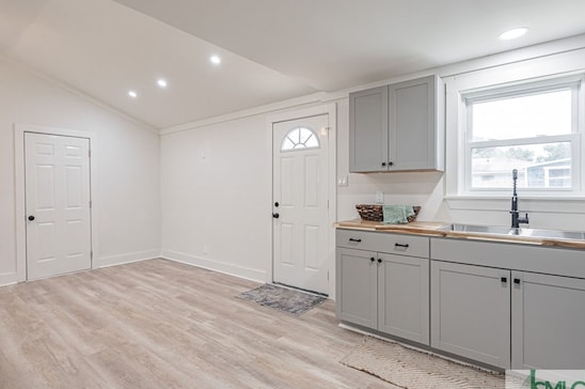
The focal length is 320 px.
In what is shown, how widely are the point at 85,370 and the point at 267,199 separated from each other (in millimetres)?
2625

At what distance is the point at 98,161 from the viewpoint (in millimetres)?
5051

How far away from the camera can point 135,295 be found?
12.4ft

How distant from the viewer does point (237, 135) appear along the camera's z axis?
465 centimetres

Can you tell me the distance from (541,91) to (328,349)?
262 cm

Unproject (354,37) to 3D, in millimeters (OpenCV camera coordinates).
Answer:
(442, -1127, 2322)

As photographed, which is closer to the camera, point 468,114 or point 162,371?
point 162,371

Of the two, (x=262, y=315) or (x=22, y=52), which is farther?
(x=22, y=52)

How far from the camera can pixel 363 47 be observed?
2.47 m

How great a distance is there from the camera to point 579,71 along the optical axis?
239 cm

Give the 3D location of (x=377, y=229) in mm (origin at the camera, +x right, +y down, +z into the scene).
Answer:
(704, 289, 2759)

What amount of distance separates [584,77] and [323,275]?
285 centimetres

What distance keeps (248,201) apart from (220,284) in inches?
46.6

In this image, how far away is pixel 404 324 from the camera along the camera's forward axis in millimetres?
2635

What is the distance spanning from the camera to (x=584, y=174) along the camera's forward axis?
2.44m

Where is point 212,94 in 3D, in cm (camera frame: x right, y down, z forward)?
(-107, -134, 421)

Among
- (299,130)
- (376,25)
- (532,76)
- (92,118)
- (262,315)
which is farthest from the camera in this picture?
(92,118)

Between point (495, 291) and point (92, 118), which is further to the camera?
point (92, 118)

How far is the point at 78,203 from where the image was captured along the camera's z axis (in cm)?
481

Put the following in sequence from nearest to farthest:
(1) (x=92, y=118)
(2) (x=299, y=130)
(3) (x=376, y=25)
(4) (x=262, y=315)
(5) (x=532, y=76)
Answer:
(3) (x=376, y=25) < (5) (x=532, y=76) < (4) (x=262, y=315) < (2) (x=299, y=130) < (1) (x=92, y=118)

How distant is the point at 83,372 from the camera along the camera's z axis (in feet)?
7.26

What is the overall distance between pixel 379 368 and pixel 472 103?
2303 mm

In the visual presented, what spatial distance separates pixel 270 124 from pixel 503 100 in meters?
2.51
